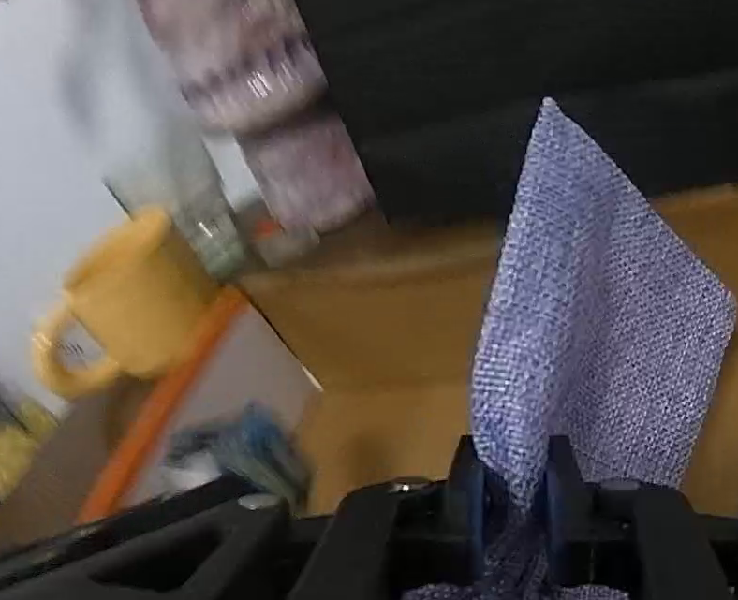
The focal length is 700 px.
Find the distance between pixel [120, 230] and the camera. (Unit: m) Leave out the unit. 0.497
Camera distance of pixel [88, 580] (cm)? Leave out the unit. 7.1
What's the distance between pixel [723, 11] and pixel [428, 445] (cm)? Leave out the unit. 24.1
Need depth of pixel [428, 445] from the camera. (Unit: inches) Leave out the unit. 11.4
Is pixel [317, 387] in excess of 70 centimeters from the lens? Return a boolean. False
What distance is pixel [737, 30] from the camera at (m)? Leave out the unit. 0.277
